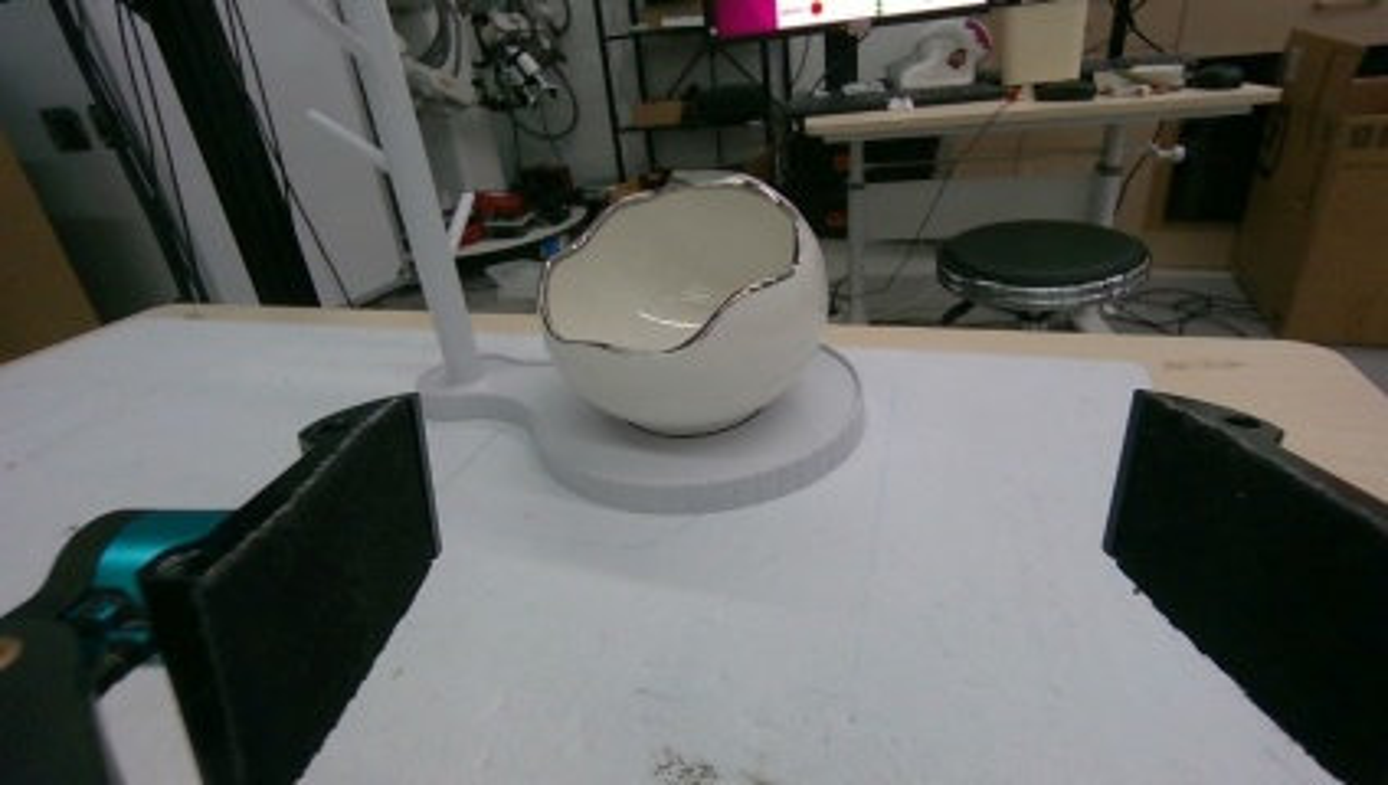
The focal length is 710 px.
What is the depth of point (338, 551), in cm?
7.1
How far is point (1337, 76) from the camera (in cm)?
154.1
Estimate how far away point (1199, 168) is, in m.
2.139
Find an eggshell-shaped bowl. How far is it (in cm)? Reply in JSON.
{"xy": [685, 289], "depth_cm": 36.4}
